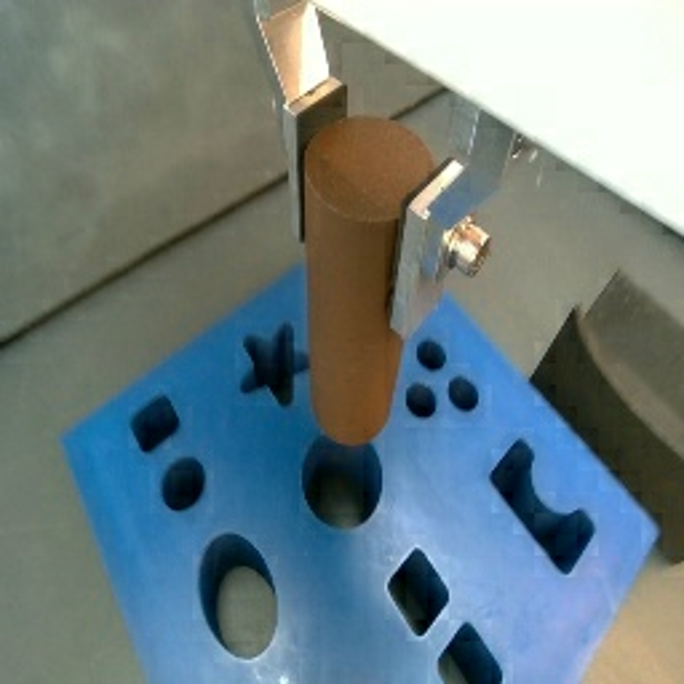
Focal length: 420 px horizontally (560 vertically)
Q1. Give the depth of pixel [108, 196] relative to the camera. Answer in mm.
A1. 328 mm

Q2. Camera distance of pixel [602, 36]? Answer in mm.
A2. 62 mm

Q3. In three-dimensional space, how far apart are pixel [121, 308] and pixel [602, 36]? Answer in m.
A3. 0.336 m

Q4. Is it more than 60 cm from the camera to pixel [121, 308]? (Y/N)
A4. N

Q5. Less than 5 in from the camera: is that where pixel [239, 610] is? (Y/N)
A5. N

